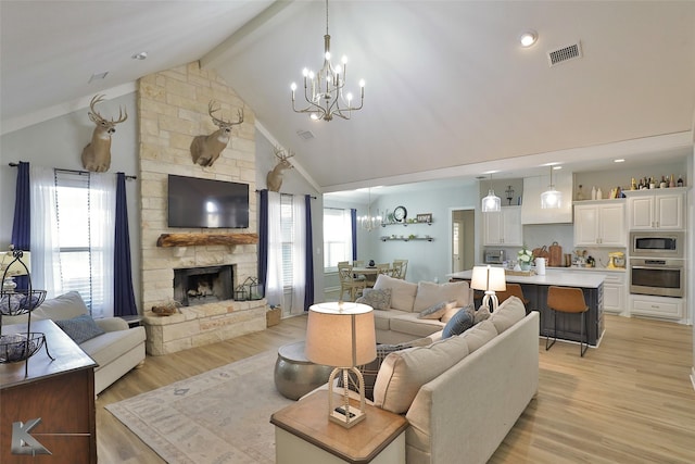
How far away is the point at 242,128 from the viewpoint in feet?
20.1

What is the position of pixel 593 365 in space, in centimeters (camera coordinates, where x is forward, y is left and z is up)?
(412, -293, -159)

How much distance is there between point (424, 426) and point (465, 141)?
177 inches

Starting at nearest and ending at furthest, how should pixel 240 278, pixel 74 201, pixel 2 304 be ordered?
pixel 2 304
pixel 74 201
pixel 240 278

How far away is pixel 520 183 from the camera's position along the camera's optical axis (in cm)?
773

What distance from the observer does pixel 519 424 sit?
2.90 m

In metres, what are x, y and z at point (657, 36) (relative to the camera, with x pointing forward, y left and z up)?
(3.24, -2.90, 1.83)

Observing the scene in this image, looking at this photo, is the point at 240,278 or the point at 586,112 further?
the point at 240,278

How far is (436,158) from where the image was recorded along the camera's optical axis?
5.85 m

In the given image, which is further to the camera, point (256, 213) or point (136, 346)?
point (256, 213)

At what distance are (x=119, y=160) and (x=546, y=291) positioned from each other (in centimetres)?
640

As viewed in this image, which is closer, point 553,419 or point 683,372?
point 553,419

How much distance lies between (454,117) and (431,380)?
402cm

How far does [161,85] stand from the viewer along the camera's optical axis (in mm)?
5082

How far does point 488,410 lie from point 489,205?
396 cm

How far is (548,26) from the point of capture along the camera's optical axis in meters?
3.39

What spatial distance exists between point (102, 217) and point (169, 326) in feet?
5.54

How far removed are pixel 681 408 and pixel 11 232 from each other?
7022 mm

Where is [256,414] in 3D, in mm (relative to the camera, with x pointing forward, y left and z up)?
(3070, 804, -1618)

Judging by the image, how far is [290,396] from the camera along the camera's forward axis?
10.9 feet

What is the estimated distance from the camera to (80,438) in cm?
171

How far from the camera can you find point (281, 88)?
548 centimetres

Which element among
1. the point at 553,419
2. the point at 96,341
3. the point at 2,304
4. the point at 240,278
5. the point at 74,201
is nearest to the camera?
the point at 2,304
